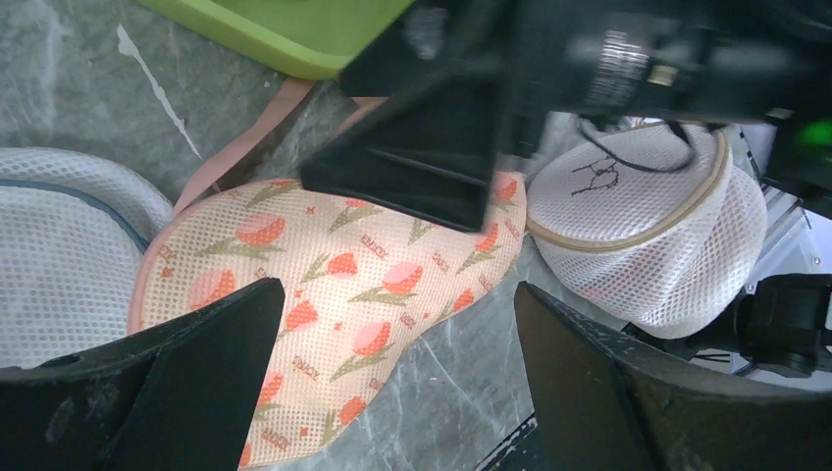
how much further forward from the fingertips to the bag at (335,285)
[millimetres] 75 mm
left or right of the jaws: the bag left
